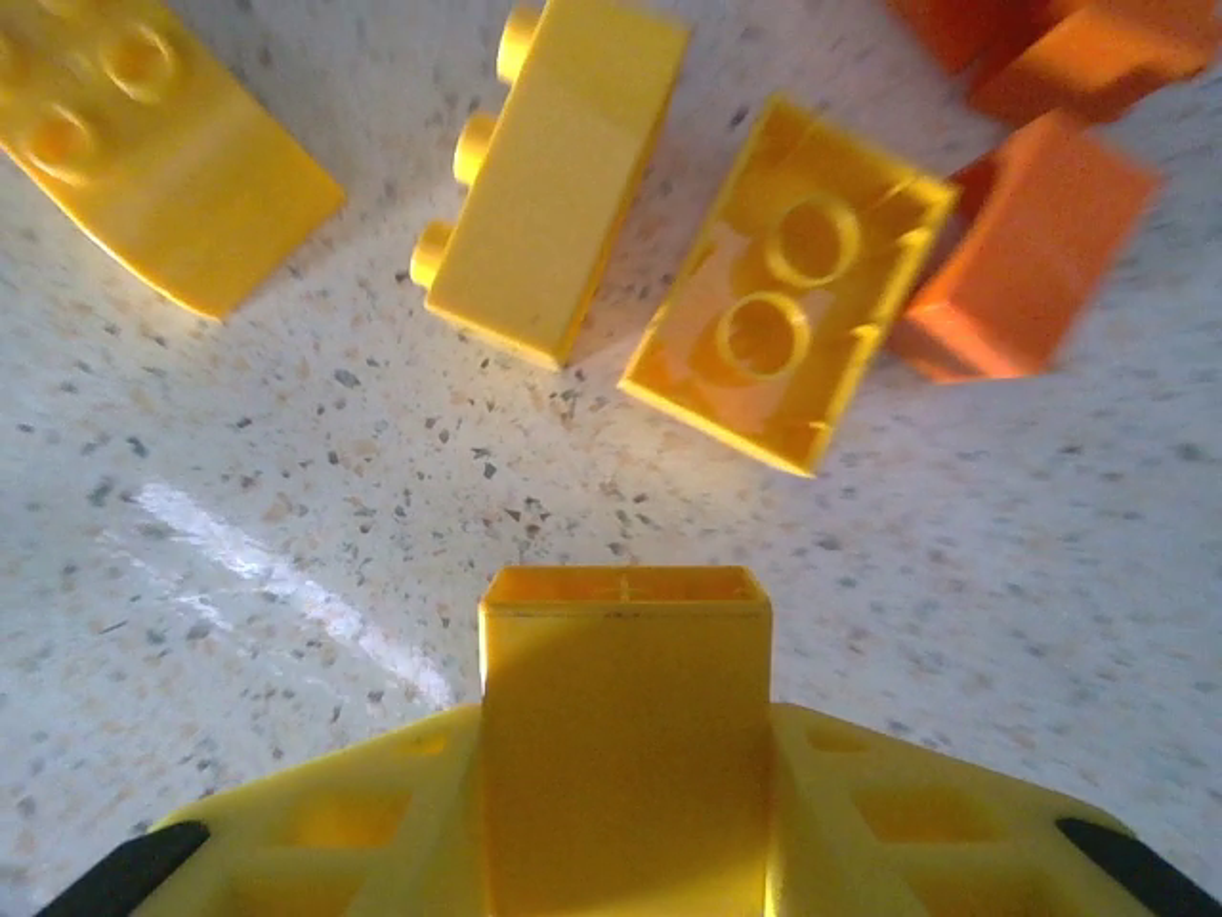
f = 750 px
[request] width check, the upturned yellow brick at pixel (x=783, y=287) vs 2 inches: is it wider
Answer yes or no.
[reply] No
[request] How long would a straight line from the upturned yellow brick at pixel (x=783, y=287) to the side-lying yellow brick at pixel (x=554, y=182) be, in inches?
[reply] 1.5 inches
[request] depth from camera for the held yellow brick at pixel (x=625, y=688)
Report lengths in inches.
[reply] 3.1 inches
[request] How far away from the viewer does the side-lying yellow brick at pixel (x=554, y=182) sit, in inches?
[reply] 3.9 inches
